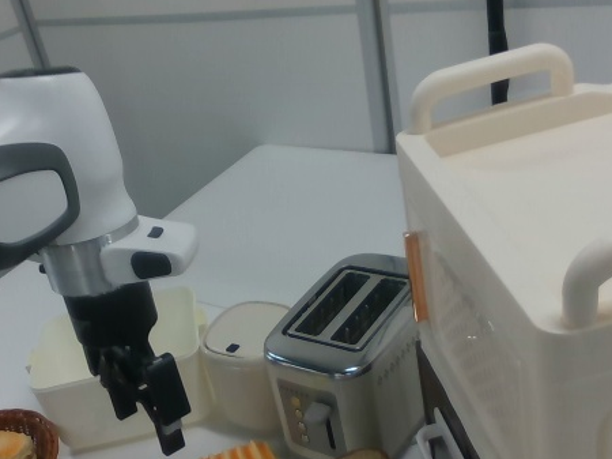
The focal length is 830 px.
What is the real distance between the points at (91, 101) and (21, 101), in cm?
5.6
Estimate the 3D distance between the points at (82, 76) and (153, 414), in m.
0.289
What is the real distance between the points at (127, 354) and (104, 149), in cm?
18.0
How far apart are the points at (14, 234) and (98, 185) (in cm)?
8.8
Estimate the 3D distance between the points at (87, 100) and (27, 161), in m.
0.075
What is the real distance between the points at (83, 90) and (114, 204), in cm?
9.2
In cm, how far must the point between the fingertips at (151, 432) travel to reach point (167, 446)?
5.1
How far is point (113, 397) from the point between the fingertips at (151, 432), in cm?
5.3
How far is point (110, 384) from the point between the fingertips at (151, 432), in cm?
6.1
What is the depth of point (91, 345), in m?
0.708
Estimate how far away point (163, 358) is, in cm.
69.5
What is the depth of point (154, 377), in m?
0.689
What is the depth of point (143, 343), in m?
0.712
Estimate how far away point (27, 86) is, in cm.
60.3
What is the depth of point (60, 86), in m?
0.612
